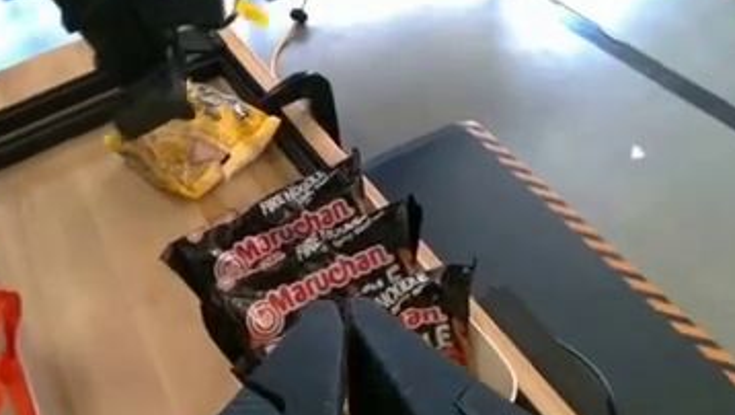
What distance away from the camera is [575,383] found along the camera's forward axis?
0.851 m

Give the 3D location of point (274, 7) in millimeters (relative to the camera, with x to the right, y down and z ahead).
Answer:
(-352, -748, 2460)

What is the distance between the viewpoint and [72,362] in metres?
0.484

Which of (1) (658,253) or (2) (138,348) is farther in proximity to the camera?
(1) (658,253)

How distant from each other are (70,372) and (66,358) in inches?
0.56

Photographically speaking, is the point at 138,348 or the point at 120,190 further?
the point at 120,190

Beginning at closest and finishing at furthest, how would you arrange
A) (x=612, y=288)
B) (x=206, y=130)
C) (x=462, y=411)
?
(x=462, y=411)
(x=206, y=130)
(x=612, y=288)

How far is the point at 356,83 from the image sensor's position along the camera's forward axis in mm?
2128

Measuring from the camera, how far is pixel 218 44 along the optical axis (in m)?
0.720

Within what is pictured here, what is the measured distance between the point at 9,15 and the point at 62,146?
8.093 feet

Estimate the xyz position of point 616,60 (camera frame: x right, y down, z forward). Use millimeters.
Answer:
(735, -439, 2090)

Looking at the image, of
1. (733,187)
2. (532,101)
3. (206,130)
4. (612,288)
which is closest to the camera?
(206,130)

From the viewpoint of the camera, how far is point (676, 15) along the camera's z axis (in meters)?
2.211

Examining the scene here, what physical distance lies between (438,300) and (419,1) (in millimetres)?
2191

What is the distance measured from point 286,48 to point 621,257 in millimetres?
1280

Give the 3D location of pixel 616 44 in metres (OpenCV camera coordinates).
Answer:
(0.755, -0.500, 2.145)

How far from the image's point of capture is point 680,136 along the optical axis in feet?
6.056

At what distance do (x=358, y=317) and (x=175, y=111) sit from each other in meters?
0.393

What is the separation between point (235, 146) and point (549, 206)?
4.019 feet

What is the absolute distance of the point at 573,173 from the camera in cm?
179.1

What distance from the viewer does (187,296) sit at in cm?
52.1

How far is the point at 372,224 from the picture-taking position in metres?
0.412

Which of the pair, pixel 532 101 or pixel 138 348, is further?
pixel 532 101
